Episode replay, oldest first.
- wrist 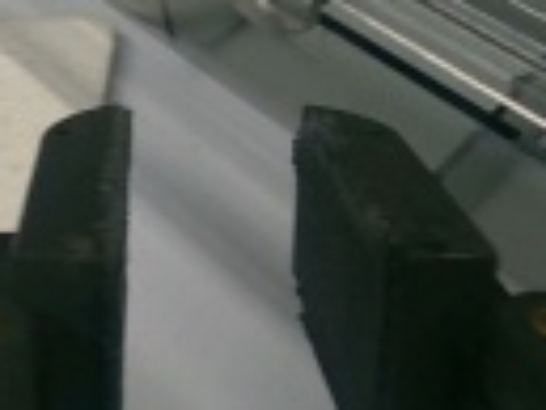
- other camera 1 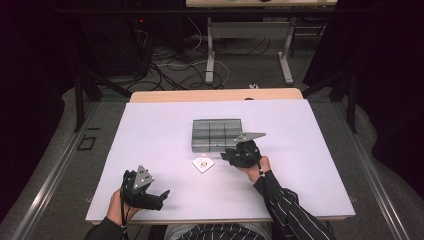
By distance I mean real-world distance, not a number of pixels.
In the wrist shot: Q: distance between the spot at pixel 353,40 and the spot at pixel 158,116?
about 6.1cm

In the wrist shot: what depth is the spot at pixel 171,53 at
about 18.8cm

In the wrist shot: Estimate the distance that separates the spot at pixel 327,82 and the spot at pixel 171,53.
about 5.4cm

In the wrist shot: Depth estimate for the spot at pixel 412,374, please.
about 7.9cm

